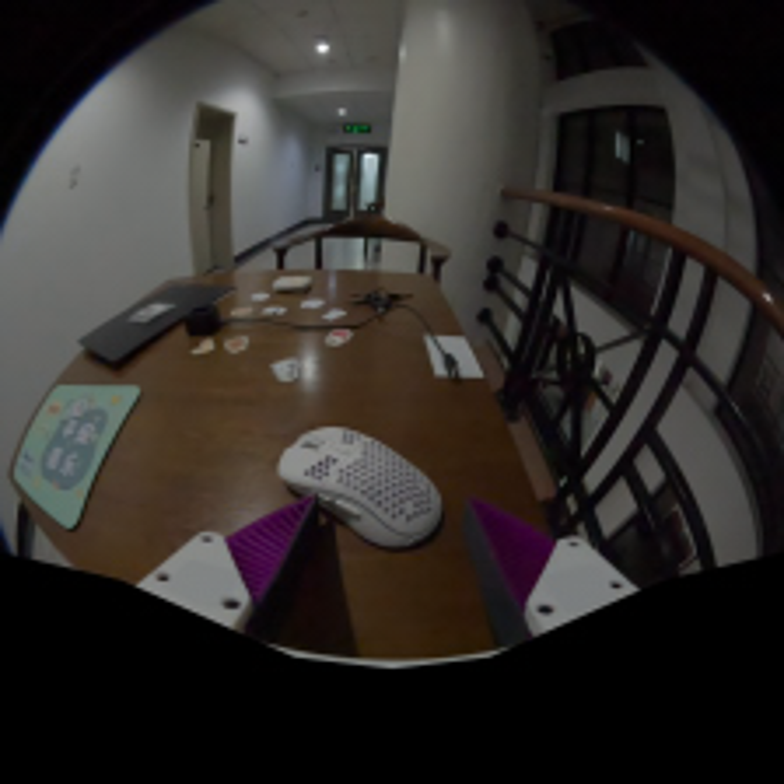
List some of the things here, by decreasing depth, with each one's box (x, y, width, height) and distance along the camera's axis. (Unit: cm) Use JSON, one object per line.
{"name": "wooden chair", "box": [273, 206, 179, 74], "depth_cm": 119.8}
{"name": "white paper sheet", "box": [424, 336, 59, 42], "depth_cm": 40.9}
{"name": "playing card", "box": [326, 329, 28, 17], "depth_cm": 40.5}
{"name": "small black box", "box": [186, 304, 34, 32], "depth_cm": 37.9}
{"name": "playing card", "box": [270, 357, 31, 25], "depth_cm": 33.7}
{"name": "white computer mouse", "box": [280, 427, 161, 123], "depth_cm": 18.7}

